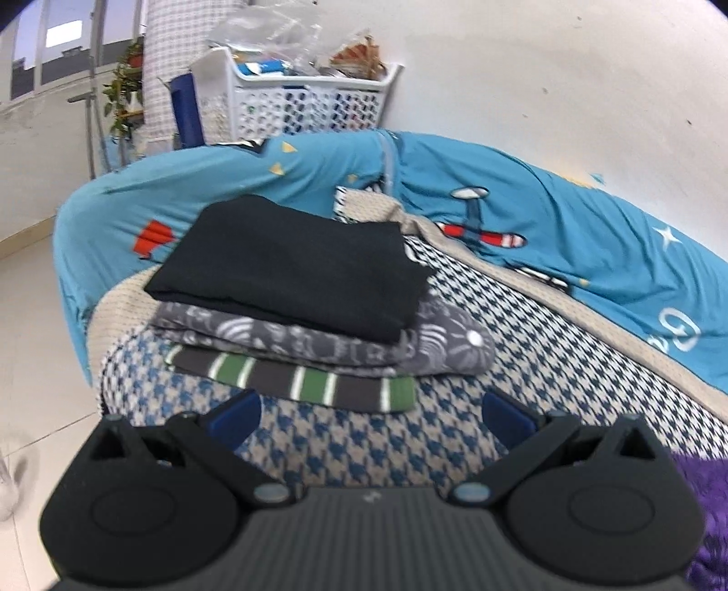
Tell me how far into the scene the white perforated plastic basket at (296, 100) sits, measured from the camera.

About 52.1 cm.

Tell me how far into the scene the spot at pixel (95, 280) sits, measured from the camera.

About 32.7 cm.

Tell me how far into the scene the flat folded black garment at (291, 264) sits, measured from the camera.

About 29.5 cm.

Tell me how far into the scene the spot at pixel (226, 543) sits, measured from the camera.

About 4.4 cm.

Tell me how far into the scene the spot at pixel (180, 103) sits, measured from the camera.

About 64.1 cm.

